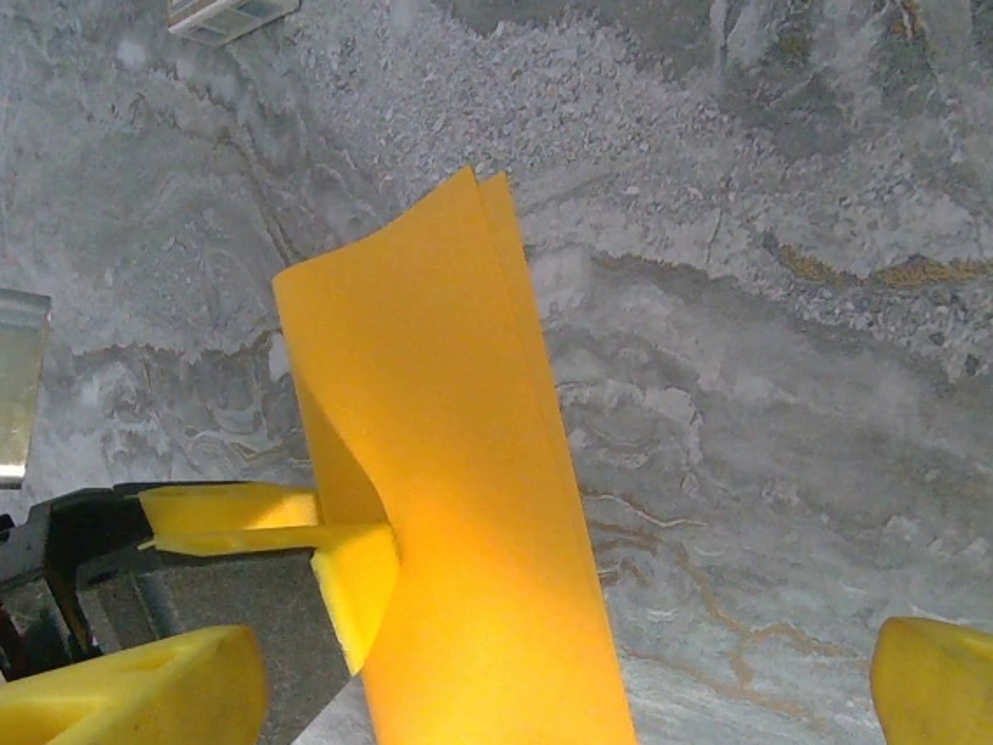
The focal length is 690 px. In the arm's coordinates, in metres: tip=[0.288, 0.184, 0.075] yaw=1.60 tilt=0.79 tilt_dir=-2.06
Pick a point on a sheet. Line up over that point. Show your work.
Sheet: pixel (464, 537)
Spot straight below the gripper: (764, 550)
Error right in the picture ≈ -0.086 m
Error up in the picture ≈ -0.011 m
Picture right, in the arm's axes = (cos(yaw), sin(yaw)) = (cos(1.60), sin(1.60)) = (-0.029, 1.000)
Picture up, in the arm's axes = (-sin(yaw), cos(yaw)) = (-1.000, -0.029)
Move = error right × picture right + error up × picture up = -0.086 × (-0.029, 1.000) + (-0.011) × (-1.000, -0.029) = (0.013, -0.086) m
New position = tip + move = (0.288, 0.184) + (0.013, -0.086) = (0.301, 0.098) m
Length of the move = √(0.013² + (-0.086)²) = 0.087 m
Lined up before the move (within 0.02 m)? 0.087 ≥ 0.02, so no
